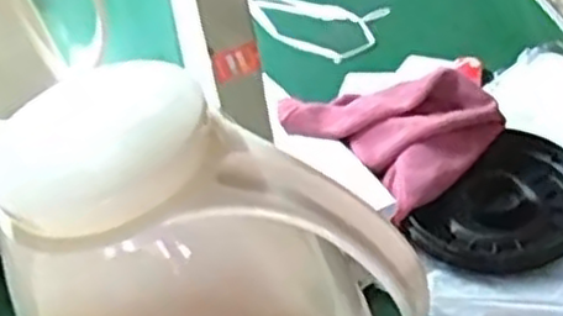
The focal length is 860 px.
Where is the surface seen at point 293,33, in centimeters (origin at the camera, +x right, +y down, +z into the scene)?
(1.3, -12.6, 88.0)

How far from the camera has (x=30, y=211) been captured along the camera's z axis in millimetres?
336

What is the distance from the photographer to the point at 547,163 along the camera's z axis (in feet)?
2.13

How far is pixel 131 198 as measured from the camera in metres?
0.33

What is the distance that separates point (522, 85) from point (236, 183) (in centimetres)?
46.7

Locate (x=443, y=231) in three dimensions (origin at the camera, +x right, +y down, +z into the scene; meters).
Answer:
(0.120, 0.054, 0.628)

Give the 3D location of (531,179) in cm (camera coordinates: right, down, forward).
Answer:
(19.5, 1.7, 65.4)

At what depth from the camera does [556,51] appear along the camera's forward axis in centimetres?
76.9

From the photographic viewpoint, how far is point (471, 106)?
0.66 m

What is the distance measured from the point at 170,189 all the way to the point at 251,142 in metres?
0.04

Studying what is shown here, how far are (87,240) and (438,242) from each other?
32.4 centimetres

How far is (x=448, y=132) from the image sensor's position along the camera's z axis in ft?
2.13

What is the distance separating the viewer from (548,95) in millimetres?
725

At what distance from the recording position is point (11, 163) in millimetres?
359

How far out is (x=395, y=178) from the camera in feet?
2.10
